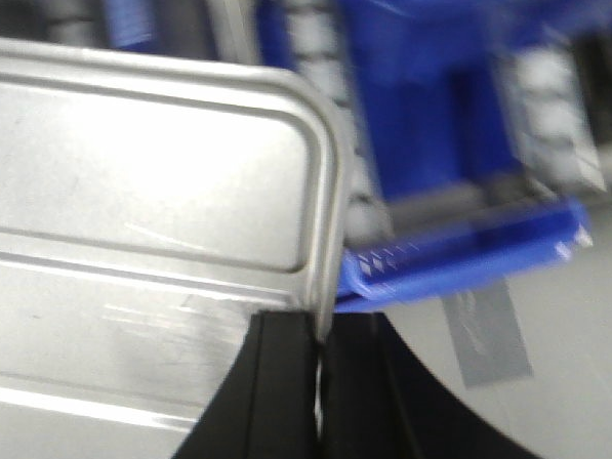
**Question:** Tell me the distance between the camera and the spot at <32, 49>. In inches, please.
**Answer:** ~4.8in

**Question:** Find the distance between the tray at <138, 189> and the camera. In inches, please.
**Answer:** ~5.0in

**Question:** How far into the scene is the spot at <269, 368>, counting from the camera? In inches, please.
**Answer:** ~3.5in

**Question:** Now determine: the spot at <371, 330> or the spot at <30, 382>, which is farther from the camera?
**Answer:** the spot at <30, 382>

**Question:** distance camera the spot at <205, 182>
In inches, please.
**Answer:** ~5.0in

